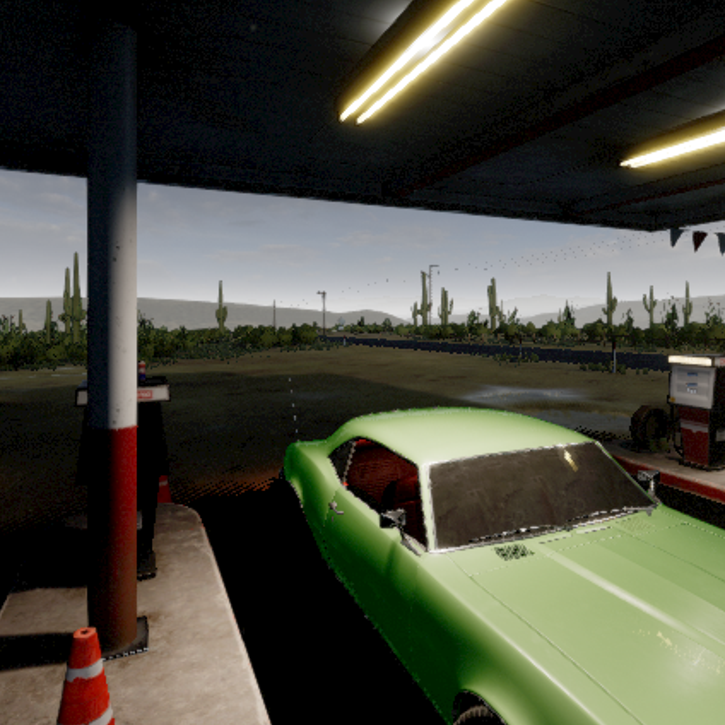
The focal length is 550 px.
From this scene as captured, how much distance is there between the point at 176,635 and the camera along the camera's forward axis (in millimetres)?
3811

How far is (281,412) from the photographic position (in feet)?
44.3

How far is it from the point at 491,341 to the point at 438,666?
48.7m

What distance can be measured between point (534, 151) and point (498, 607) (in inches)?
220

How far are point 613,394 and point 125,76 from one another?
14919 mm

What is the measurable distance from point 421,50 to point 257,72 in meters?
1.48

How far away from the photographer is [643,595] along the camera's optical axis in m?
2.50

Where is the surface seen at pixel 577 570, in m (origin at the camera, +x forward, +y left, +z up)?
(2.78, -1.09, -1.03)

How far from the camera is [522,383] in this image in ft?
59.6

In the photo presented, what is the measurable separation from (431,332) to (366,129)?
53.9m

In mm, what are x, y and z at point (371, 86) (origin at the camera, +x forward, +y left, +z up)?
(4220, -81, 2225)

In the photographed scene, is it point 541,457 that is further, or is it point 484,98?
point 484,98

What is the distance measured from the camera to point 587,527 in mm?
3279

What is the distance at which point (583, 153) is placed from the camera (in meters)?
6.44

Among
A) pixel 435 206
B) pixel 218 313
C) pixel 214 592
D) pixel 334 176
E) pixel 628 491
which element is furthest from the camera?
pixel 218 313

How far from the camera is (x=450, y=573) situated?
2.82 meters

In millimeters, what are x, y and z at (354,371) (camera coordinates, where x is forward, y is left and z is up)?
(24331, 272, -326)

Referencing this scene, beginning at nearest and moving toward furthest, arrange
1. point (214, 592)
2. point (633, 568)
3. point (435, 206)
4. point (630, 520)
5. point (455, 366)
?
1. point (633, 568)
2. point (630, 520)
3. point (214, 592)
4. point (435, 206)
5. point (455, 366)

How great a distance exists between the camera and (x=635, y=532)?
3234 millimetres

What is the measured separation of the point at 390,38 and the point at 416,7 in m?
0.43

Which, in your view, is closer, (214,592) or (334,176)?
(214,592)

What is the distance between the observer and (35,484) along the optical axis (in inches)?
309

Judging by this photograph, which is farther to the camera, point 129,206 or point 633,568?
point 129,206
